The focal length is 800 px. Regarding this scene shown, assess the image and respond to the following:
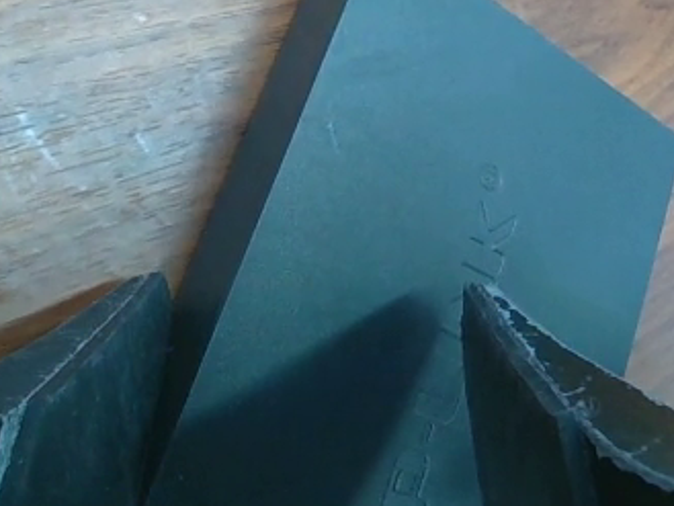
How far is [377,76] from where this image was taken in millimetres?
150

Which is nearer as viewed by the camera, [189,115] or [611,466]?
[611,466]

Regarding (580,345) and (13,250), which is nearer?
(13,250)

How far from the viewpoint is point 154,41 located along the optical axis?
156 mm

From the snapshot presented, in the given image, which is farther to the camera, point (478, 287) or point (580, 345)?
point (580, 345)

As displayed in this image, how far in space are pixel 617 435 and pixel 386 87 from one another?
0.291ft

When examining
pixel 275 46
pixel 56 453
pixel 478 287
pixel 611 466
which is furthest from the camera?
pixel 275 46

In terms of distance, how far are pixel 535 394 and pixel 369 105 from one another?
0.074m

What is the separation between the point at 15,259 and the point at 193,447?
0.154ft

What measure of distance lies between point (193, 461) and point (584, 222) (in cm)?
9.6

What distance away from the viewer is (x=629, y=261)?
0.596 feet

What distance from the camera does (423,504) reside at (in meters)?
0.156

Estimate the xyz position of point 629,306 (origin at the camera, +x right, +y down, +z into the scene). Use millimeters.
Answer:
(67, 12, 182)

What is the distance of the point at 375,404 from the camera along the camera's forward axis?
0.496ft

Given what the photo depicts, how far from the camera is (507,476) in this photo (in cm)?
10.8

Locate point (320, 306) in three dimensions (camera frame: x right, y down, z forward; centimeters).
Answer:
(-0.3, 0.9, 14.6)

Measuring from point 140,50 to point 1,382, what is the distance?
79 millimetres

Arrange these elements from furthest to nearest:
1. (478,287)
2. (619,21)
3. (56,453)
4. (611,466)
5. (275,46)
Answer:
(619,21) > (275,46) > (478,287) > (56,453) > (611,466)

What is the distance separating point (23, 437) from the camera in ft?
0.278

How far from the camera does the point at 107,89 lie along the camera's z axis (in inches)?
5.97

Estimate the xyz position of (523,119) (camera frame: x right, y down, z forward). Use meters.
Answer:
(0.040, -0.028, 0.166)

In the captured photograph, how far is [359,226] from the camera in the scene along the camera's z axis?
14.9 centimetres

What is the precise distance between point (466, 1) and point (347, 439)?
90mm
